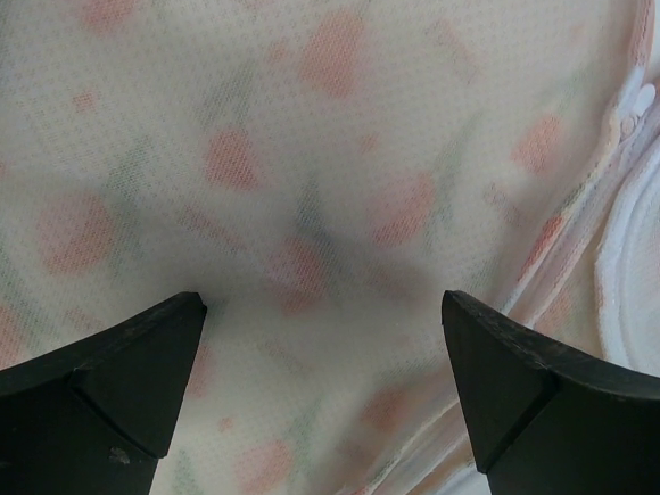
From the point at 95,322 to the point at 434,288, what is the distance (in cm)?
11.0

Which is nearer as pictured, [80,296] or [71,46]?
[71,46]

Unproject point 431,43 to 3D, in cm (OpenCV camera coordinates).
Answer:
(2.9, -5.7, 12.5)

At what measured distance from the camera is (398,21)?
4.81 inches

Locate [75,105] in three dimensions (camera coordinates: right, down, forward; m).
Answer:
(-0.069, -0.039, 0.122)

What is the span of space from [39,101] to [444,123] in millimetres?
113

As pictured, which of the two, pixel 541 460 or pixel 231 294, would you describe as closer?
pixel 541 460

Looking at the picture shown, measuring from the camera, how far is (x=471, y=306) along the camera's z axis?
125 millimetres

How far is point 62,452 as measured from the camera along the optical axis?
0.08 m

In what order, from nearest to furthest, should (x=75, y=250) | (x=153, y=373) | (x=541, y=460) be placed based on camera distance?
(x=541, y=460) → (x=153, y=373) → (x=75, y=250)

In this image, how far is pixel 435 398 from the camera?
0.15 meters

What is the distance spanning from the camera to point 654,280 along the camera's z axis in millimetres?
156

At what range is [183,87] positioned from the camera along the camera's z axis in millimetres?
125

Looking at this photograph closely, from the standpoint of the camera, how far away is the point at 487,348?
0.351ft

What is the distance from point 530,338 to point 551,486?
0.03m

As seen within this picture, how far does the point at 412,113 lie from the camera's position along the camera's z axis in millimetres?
131

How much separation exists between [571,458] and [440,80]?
4.02 inches

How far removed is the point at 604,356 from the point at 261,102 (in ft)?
0.48

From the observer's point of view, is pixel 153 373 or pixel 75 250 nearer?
pixel 153 373

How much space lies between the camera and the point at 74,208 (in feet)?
0.43

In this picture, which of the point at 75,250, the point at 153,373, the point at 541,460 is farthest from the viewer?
the point at 75,250

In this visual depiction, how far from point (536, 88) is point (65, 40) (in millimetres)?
133

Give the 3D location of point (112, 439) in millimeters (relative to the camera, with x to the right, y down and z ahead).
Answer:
(-46, 40, 93)
